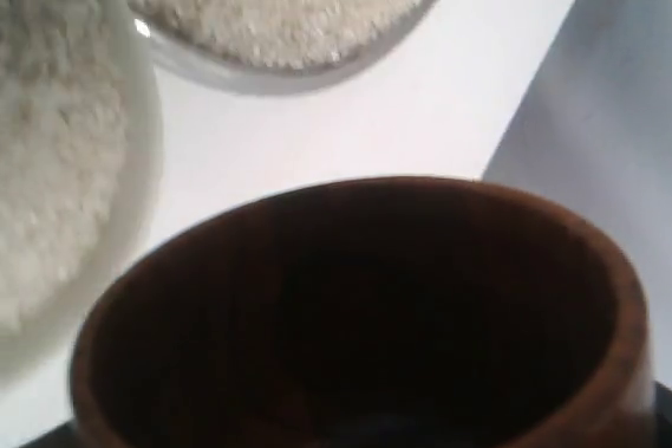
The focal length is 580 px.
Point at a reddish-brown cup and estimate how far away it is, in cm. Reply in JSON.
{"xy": [369, 372], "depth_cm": 10.2}
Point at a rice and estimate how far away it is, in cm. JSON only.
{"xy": [274, 34], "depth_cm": 20.6}
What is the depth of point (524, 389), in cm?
11.0
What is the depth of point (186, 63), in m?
0.200
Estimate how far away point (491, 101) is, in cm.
40.9
